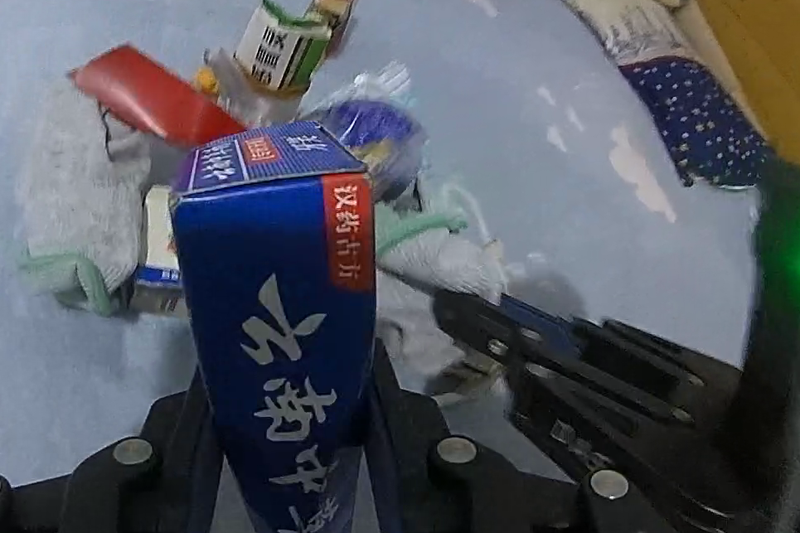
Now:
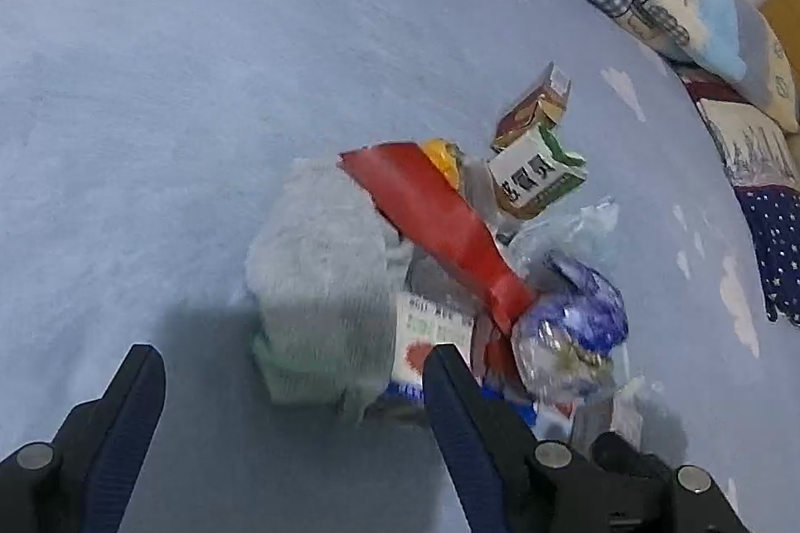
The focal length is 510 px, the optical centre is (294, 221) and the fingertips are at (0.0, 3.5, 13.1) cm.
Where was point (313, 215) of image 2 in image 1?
[49, 129]
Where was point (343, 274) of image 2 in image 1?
[75, 172]
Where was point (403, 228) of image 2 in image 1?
[129, 122]
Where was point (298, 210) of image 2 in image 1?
[39, 129]
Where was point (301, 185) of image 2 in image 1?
[42, 108]
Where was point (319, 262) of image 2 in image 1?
[55, 167]
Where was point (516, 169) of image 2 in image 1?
[257, 49]
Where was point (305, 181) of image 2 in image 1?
[47, 103]
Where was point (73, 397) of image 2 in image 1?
out of view
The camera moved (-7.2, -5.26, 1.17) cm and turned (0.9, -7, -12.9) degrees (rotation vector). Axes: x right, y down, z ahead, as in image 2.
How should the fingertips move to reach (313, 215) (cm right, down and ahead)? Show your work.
In image 1: (49, 129)
Lens distortion: too large to triangulate
Estimated depth ≈ 18.8 cm
Right of the camera = (x - centre x) * depth / focal length = (313 - 294) * 18.8 / 510 = 0.7 cm
Down from the camera = (y - centre y) * depth / focal length = (215 - 221) * 18.8 / 510 = -0.2 cm
From the fingertips = (right, down, depth) - fingertips = (0.7, -0.2, 18.8) - (0.0, 3.5, 13.1) = (0.7, -3.7, 5.7) cm
If I closed now, would that point be between the fingertips? no
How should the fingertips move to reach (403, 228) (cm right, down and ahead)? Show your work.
In image 1: (129, 122)
Lens distortion: small
Without the rotation = (129, 122) rotated by (-0.9, 7, 12.9) degrees = (220, 107)
Shift in x = 220 - 403 = -183 px
Pixels from centre = 220 - 294 = -74 px
Depth = (focal length * move right - pixels from centre * move ahead) / shift = (510 * (-7.2) - (-74) * 1.17) / (-183) = (-3672 - (-86.58)) / (-183) = -3585.42 / (-183) = 19.6 cm
Right of the camera = (x - centre x) * depth / focal length = (403 - 294) * 19.6 / 510 = 4.2 cm
Down from the camera = (y - centre y) * depth / focal length = (228 - 221) * 19.6 / 510 = 0.3 cm
From the fingertips = (right, down, depth) - fingertips = (4.2, 0.3, 19.6) - (0.0, 3.5, 13.1) = (4.2, -3.2, 6.5) cm
If I closed now, would that point be between the fingertips? no
